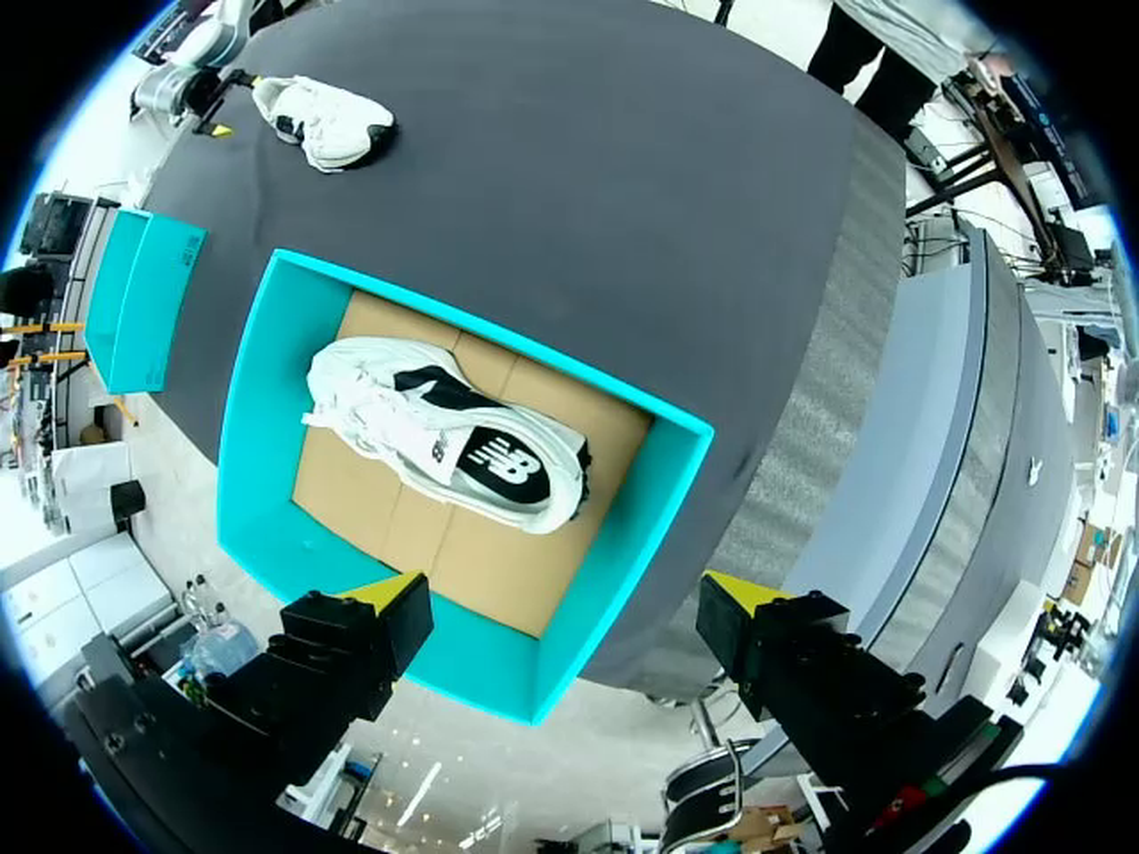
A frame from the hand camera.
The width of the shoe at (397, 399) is 9.2 cm.
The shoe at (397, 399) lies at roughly 26.7 cm from the camera.
